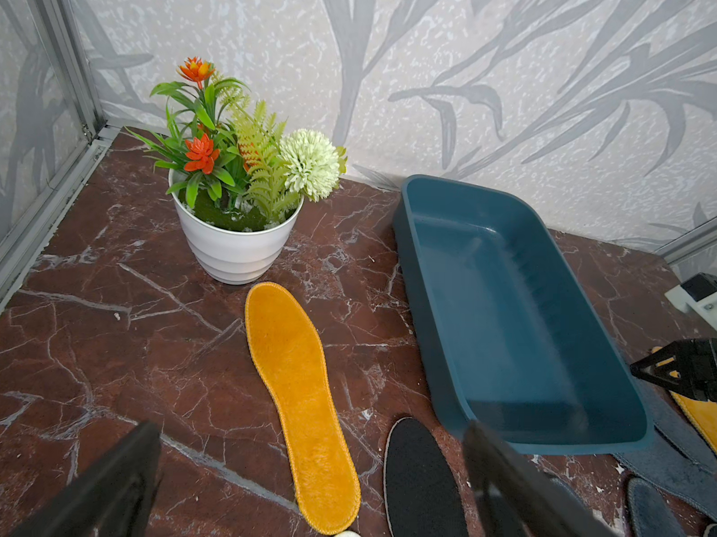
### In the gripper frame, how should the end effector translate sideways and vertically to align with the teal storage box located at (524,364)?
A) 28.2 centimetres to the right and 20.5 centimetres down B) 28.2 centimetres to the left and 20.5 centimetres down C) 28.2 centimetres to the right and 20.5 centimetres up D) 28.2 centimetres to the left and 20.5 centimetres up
A

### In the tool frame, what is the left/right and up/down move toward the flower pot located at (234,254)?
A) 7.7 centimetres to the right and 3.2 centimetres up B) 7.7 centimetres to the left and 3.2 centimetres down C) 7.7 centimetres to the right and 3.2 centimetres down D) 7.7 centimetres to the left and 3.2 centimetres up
B

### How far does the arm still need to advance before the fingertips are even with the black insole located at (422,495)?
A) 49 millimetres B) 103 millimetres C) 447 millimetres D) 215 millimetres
B

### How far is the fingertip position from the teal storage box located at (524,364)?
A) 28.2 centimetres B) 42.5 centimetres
B

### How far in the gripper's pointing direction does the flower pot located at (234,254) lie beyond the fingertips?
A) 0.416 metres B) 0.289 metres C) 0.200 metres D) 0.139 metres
C

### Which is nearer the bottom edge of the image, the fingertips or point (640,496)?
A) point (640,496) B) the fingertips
A

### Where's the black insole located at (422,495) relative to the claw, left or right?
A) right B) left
A

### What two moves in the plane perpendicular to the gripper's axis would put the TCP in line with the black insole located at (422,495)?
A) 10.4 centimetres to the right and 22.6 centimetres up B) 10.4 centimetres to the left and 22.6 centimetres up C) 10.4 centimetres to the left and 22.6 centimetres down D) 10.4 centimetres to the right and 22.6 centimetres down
D

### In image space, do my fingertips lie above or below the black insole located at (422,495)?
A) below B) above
B

